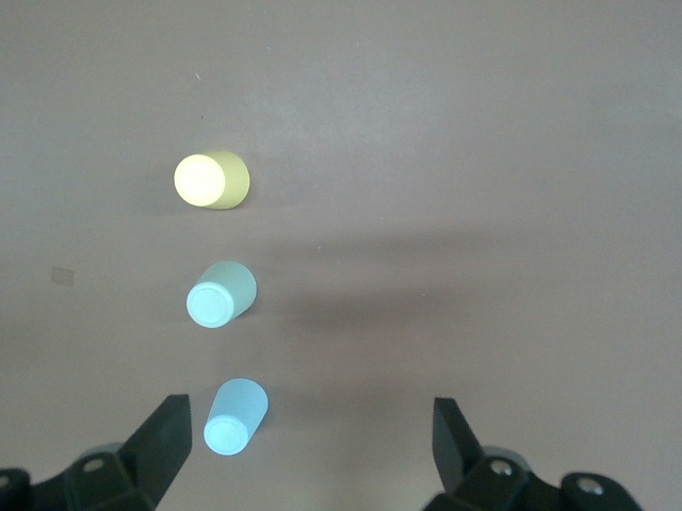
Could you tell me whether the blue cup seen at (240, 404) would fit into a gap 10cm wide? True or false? True
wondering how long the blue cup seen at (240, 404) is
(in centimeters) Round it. 11
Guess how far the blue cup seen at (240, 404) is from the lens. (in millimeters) 533
